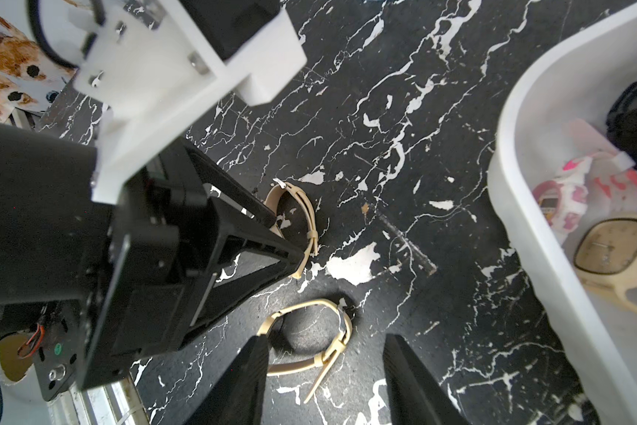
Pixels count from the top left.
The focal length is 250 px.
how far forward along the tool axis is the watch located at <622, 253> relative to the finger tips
0.031 meters.

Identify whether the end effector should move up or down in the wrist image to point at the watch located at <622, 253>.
Up.

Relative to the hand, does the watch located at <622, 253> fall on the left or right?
Right.

